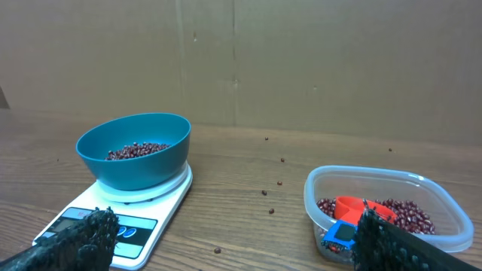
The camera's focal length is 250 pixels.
Compared with the jaws, the orange scoop is off to the right.
In the photo, the white scale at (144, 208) is found to the left of the gripper.
The along-axis distance from the fingertips to the white scale works out to 0.194 m.
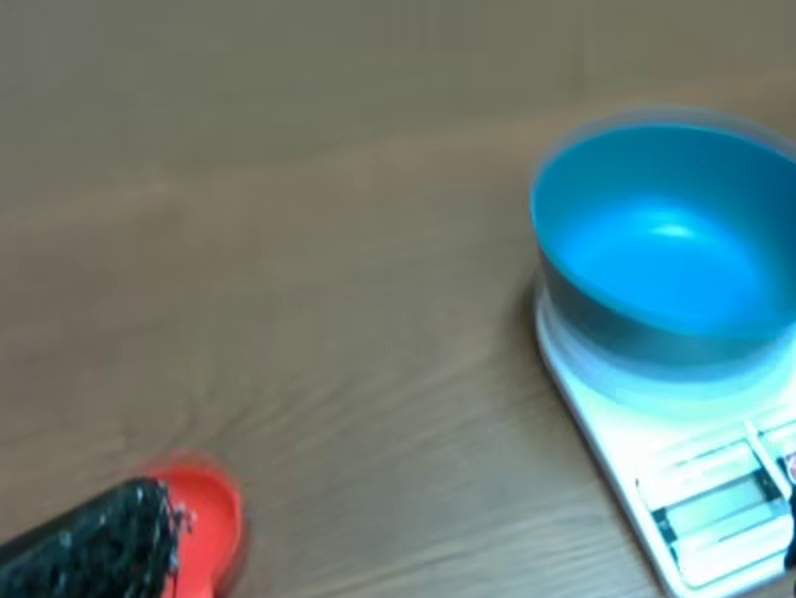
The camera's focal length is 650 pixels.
Compared with the jaws, the scoop at (201, 485) is off to the left.
In the photo, the blue bowl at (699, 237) is found to the right of the gripper.
The along-axis distance from the fingertips to the white scale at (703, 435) works out to 0.198 m.
